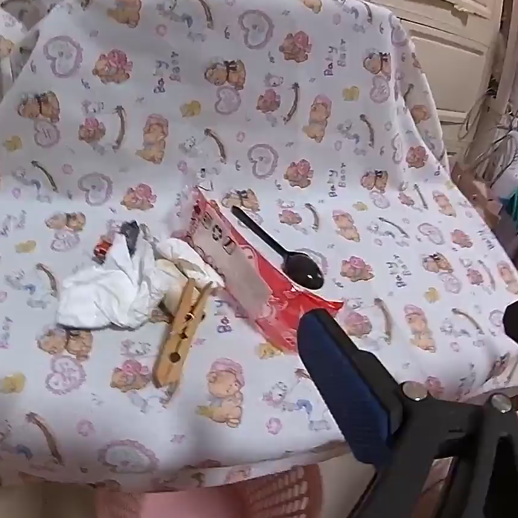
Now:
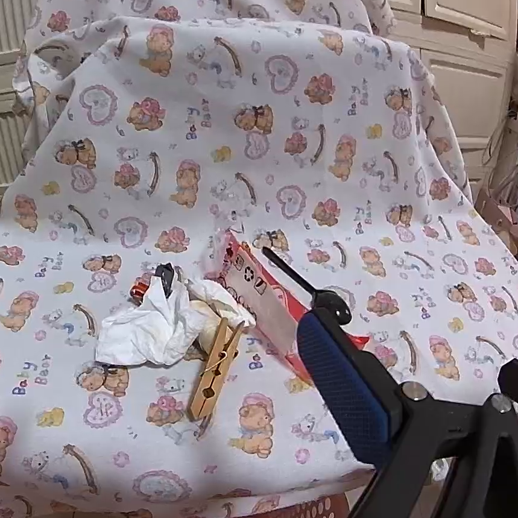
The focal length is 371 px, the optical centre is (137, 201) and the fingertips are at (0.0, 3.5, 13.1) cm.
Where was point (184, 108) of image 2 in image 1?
[153, 61]
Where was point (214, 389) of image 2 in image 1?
[180, 353]
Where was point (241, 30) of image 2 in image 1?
out of view
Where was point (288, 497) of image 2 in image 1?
[260, 467]
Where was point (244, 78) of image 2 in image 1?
[216, 31]
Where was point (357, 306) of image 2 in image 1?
[330, 270]
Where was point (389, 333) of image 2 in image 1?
[363, 299]
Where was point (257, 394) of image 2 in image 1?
[226, 360]
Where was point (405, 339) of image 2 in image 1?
[380, 307]
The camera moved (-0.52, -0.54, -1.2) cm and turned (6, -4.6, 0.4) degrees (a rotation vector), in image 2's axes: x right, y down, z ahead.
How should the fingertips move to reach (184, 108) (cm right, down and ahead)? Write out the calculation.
In image 1: (153, 61)
Lens distortion: small
With the camera's turn undone = (153, 61) rotated by (-6, 4.6, -0.4) degrees = (181, 103)
Shift in y = 103 - 108 = -5 px, too small to triangulate
Depth by eye ≈ 32.6 cm
Right of the camera ≈ 4.3 cm
Down from the camera ≈ -8.3 cm
From the fingertips = (right, down, depth) - fingertips = (4.3, -8.3, 32.6) - (0.0, 3.5, 13.1) = (4.3, -11.8, 19.5) cm
If I closed now, would that point be between the fingertips? no
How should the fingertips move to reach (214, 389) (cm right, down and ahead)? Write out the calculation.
In image 1: (180, 353)
Lens distortion: too large to triangulate
Depth by eye ≈ 20.3 cm
Right of the camera ≈ 4.7 cm
Down from the camera ≈ 11.5 cm
From the fingertips = (right, down, depth) - fingertips = (4.7, 11.5, 20.3) - (0.0, 3.5, 13.1) = (4.7, 8.0, 7.2) cm
If I closed now, would that point be between the fingertips? no
